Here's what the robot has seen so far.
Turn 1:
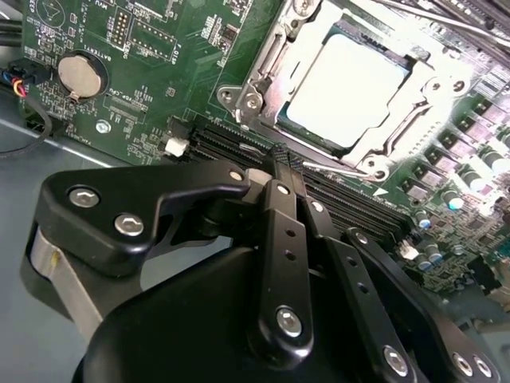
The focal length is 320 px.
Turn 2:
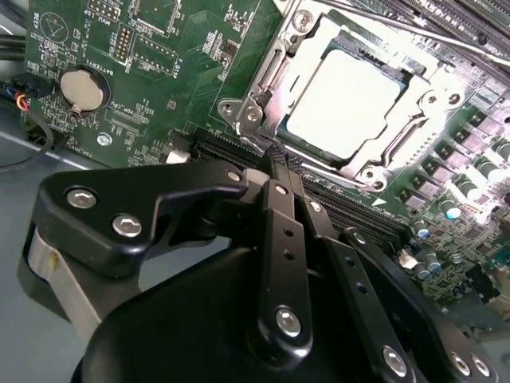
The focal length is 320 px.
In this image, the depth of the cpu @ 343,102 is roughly 5.7 inches.
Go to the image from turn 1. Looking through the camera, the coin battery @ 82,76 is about 5.8 inches away.
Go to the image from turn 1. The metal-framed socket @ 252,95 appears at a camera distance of 5.9 inches.
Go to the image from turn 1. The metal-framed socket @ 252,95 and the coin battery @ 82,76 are 3.2 inches apart.
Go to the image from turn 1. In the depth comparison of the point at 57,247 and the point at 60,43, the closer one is the point at 57,247.
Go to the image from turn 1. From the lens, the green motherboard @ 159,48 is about 5.7 inches away.
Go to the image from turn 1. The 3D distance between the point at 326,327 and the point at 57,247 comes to 2.6 inches.
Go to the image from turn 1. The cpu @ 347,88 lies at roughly 5.6 inches from the camera.
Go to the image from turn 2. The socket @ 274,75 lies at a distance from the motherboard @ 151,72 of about 2.3 inches.
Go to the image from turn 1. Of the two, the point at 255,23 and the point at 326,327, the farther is the point at 255,23.
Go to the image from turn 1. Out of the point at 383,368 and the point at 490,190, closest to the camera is the point at 383,368.
